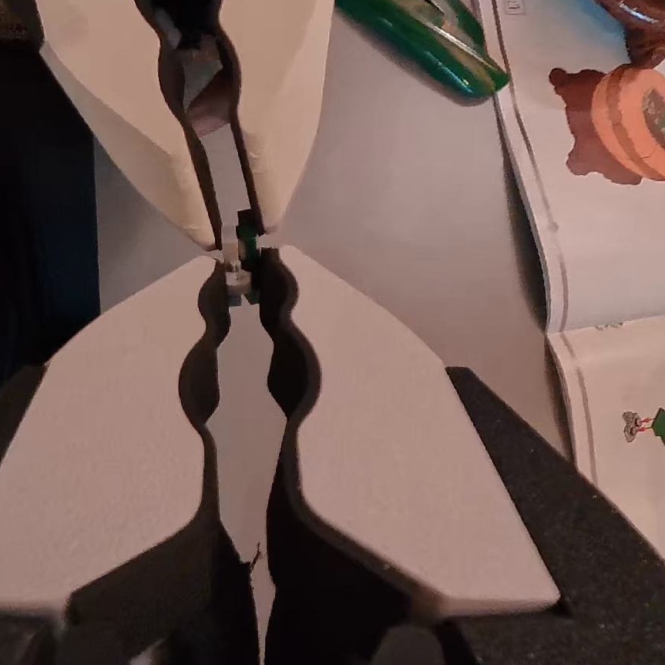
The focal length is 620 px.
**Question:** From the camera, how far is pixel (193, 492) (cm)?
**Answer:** 7.3 cm

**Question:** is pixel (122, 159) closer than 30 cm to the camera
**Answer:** yes

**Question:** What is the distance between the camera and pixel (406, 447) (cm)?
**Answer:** 8.3 cm

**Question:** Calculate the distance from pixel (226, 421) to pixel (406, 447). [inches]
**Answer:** 6.1 in

